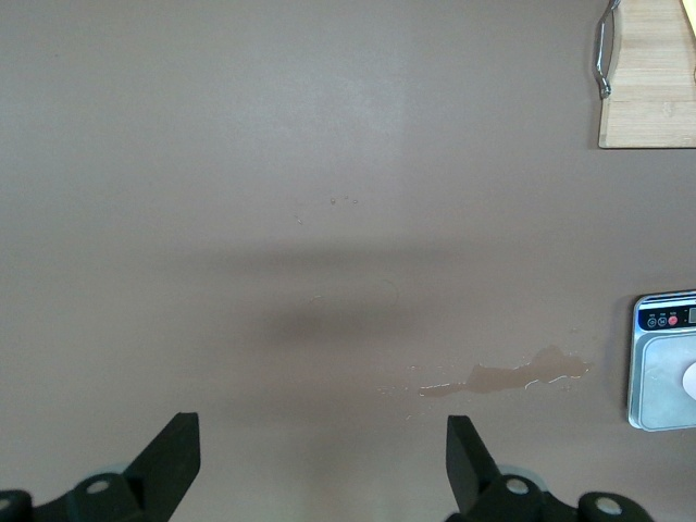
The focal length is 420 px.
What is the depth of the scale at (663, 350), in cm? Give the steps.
Real span ≈ 19.7 cm
Opposite edges: (662, 294), (662, 430)
Span in the image = 430 - 294 = 136 px
Distance from the camera = focal length * real span / span in the image = 420 * 19.7 / 136 = 60.8 cm
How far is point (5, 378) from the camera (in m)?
0.57
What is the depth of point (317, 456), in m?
0.62
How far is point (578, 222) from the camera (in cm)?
55.6
